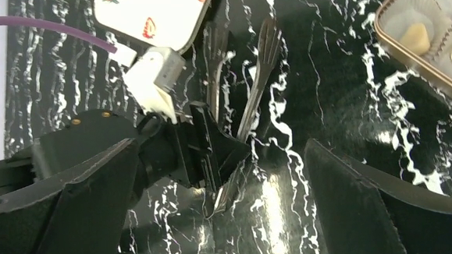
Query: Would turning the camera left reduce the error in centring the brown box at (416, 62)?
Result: no
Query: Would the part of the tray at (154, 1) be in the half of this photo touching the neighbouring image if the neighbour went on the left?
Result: yes
